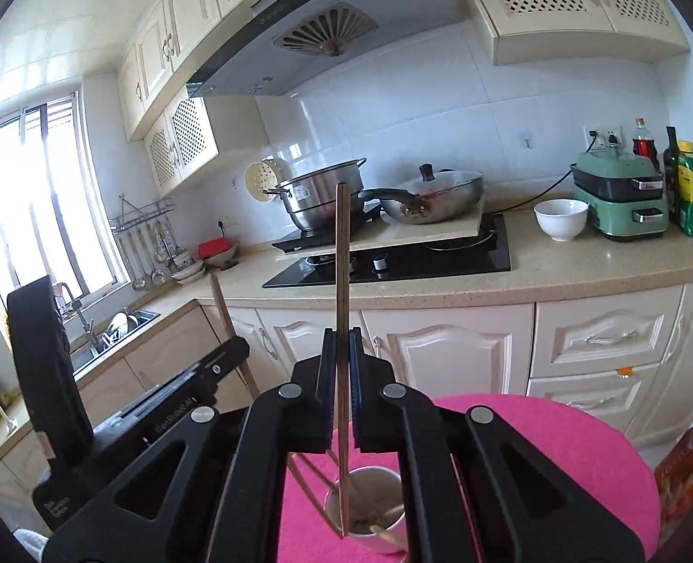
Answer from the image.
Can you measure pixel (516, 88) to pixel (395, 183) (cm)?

61.9 centimetres

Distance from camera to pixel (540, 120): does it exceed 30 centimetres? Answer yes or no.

Yes

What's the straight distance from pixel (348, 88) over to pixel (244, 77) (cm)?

42.1 centimetres

